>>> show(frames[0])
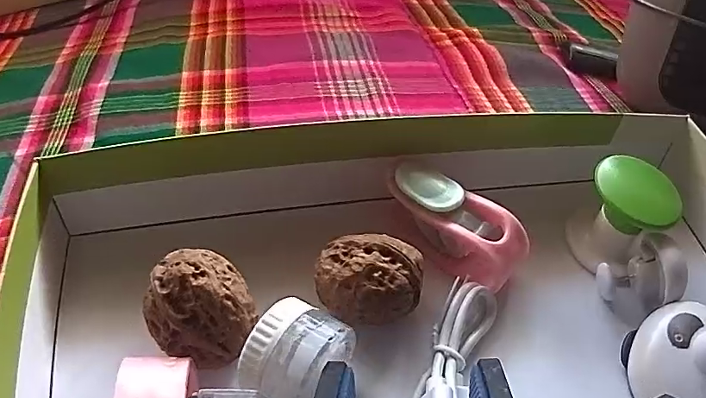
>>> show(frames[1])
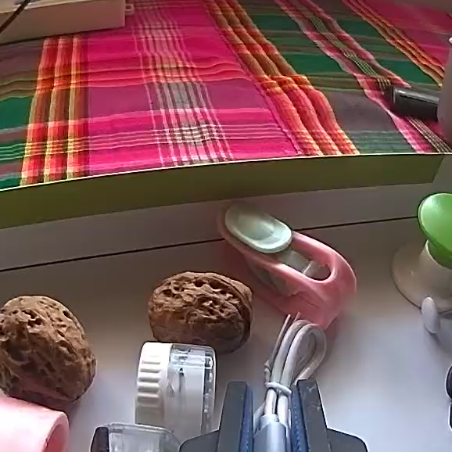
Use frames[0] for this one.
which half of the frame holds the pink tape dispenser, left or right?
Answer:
Right
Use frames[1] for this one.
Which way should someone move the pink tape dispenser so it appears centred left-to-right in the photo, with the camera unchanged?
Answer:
Left
